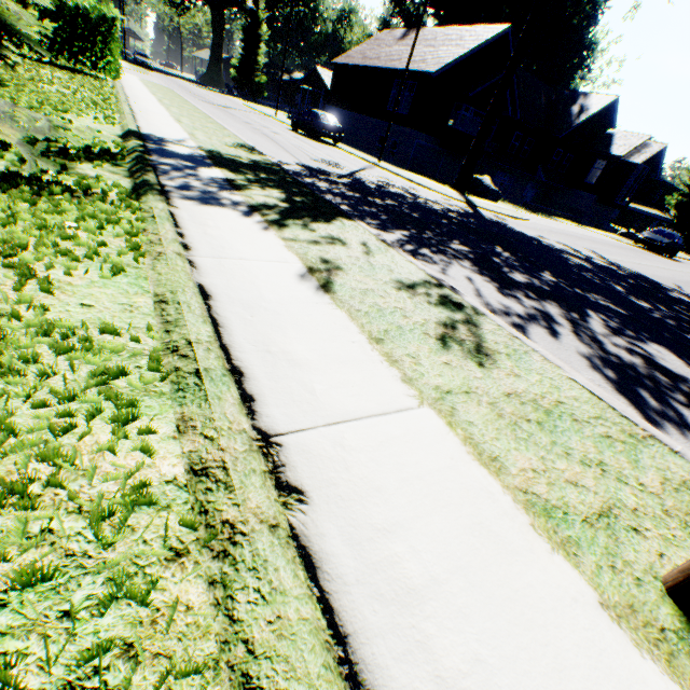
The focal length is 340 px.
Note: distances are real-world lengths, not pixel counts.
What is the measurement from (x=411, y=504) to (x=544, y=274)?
299 inches

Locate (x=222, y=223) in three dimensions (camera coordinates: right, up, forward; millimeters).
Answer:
(-1489, 1476, 4199)

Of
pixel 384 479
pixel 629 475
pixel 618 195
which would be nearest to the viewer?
pixel 384 479

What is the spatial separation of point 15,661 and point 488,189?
24768 millimetres

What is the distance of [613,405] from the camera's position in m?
3.11

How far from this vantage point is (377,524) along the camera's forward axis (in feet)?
5.03

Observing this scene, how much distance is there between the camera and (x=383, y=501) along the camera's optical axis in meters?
1.64

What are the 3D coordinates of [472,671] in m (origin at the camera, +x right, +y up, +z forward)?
(0.44, -1.12, 1.19)

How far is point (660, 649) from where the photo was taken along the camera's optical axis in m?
1.42

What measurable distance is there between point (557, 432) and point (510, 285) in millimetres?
4152

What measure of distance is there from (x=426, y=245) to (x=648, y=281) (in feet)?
31.4

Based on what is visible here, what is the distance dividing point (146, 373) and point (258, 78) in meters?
68.8

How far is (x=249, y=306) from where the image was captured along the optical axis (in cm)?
277

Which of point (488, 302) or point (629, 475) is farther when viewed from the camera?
point (488, 302)

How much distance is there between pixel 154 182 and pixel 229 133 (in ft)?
29.3

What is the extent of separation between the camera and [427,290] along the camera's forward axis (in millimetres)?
4266

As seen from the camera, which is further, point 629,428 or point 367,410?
point 629,428

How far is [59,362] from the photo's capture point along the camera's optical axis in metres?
1.90

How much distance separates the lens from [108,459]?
153 centimetres

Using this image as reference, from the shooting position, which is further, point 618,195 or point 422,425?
point 618,195

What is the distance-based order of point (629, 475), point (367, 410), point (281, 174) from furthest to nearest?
1. point (281, 174)
2. point (629, 475)
3. point (367, 410)

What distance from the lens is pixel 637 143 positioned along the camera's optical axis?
31547mm

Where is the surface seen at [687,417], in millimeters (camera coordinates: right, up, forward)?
(3581, -761, 3609)
